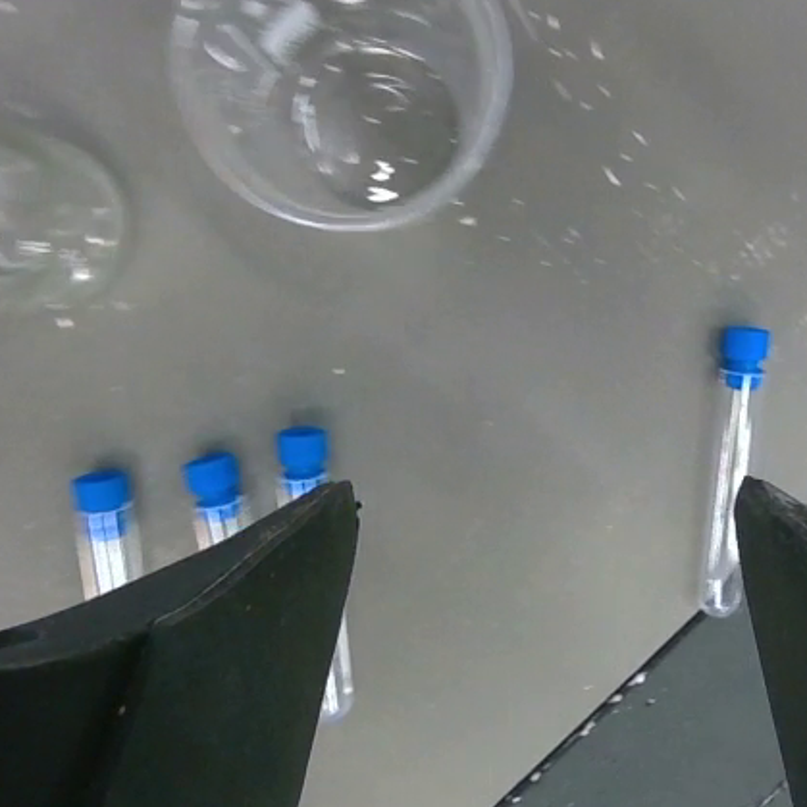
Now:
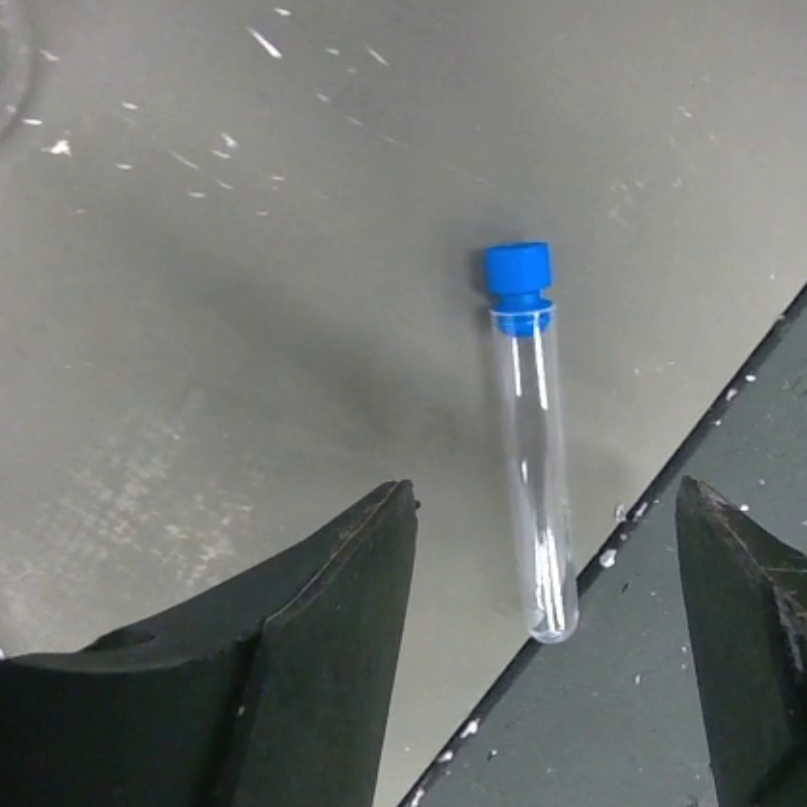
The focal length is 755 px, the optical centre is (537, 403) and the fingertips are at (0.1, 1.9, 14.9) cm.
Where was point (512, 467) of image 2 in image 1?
[714, 485]
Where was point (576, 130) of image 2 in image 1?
[795, 258]
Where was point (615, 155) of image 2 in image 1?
out of view
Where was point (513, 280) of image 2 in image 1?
[741, 351]
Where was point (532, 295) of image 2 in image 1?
[752, 363]
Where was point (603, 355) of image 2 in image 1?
[787, 414]
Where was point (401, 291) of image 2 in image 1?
[663, 348]
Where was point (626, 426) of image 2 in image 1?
[792, 467]
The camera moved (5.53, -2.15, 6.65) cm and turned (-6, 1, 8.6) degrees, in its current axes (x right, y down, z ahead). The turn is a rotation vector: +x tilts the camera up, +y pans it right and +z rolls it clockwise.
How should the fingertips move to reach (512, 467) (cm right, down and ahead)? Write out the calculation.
Same point in image 1: (714, 485)
Lens distortion: small
Without the rotation = (714, 485) rotated by (6, -1, -8.6) degrees = (704, 380)
Disparity in x = 704 − 512 = 192 px
Pixels from centre = 704 − 537 = 167 px
Depth = (focal length × move right − pixels from centre × move ahead) / disparity = (755 × 5.53 − 167 × 6.65) / 192 = (4175.15 − 1110.55) / 192 = 3064.6 / 192 = 16.0 cm
Right of the camera = (x − centre x) × depth / focal length = (512 − 537) × 16.0 / 755 = -0.5 cm
Down from the camera = (y − centre y) × depth / focal length = (467 − 403) × 16.0 / 755 = 1.4 cm
From the fingertips = (right, down, depth) − fingertips = (-0.5, 1.4, 16.0) − (0.1, 1.9, 14.9) = (-0.6, -0.5, 1.1) cm
Would closing now pinch that exact spot? maybe
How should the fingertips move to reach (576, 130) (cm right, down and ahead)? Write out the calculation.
Same point in image 1: (795, 258)
Lens distortion: small
Without the rotation = (795, 258) rotated by (6, -1, -8.6) degrees = (756, 138)
Disparity in x = 756 − 576 = 180 px
Pixels from centre = 756 − 537 = 219 px
Depth = (focal length × move right − pixels from centre × move ahead) / disparity = (755 × 5.53 − 219 × 6.65) / 180 = (4175.15 − 1456.35) / 180 = 2718.8 / 180 = 15.1 cm
Right of the camera = (x − centre x) × depth / focal length = (576 − 537) × 15.1 / 755 = 0.8 cm
Down from the camera = (y − centre y) × depth / focal length = (130 − 403) × 15.1 / 755 = -5.5 cm
From the fingertips = (right, down, depth) − fingertips = (0.8, -5.5, 15.1) − (0.1, 1.9, 14.9) = (0.7, -7.4, 0.2) cm
Would closing now pinch that exact spot? no
